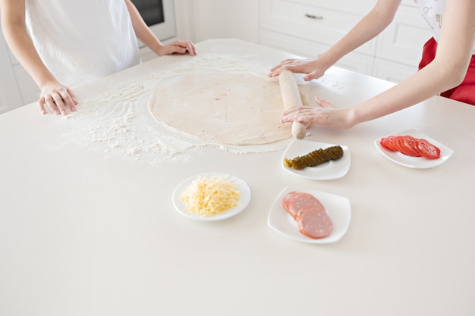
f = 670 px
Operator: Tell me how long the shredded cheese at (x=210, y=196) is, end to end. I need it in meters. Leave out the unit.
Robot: 0.12
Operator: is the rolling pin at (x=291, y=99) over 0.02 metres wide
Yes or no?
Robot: Yes.
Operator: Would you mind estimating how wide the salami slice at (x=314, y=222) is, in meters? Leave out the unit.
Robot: 0.08
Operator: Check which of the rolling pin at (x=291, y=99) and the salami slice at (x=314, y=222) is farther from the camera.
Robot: rolling pin
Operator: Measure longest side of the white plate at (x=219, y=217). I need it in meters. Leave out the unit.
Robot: 0.16
